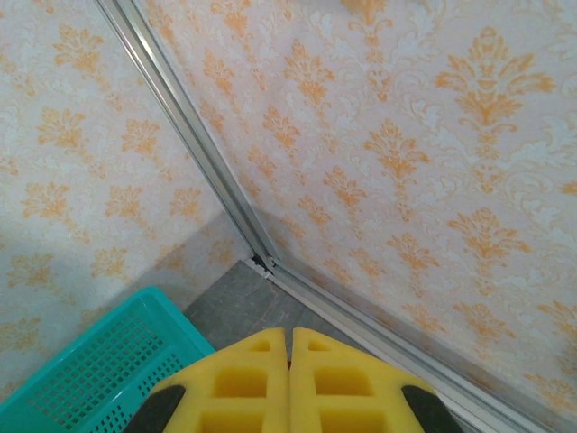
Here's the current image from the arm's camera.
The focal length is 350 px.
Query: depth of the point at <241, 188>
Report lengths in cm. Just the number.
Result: 58.3
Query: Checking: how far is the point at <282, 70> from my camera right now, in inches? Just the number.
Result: 12.1
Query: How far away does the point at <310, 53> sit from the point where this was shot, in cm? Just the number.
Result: 26.8
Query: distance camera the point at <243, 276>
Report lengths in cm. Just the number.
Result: 63.2
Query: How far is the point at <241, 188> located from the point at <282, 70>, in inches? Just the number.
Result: 11.7
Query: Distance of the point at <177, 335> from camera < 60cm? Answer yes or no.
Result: Yes
